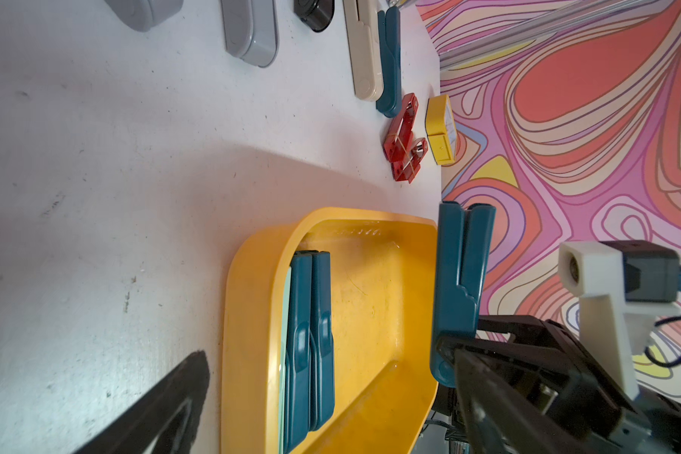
The z-distance from the camera to the yellow storage box at (383, 246) is 38.1 cm.
